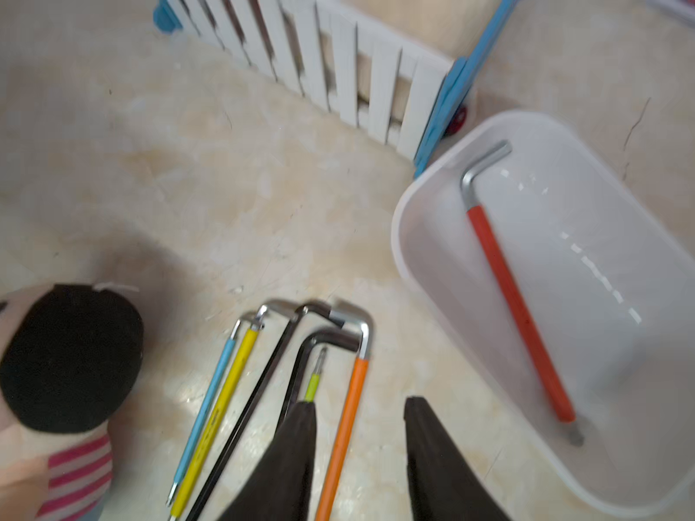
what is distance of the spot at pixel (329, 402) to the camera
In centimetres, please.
24.7 cm
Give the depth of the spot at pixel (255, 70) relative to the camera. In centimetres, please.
29.7 cm
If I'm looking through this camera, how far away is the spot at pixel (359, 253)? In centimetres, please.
26.6 cm
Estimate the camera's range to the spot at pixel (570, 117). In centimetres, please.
28.3 cm
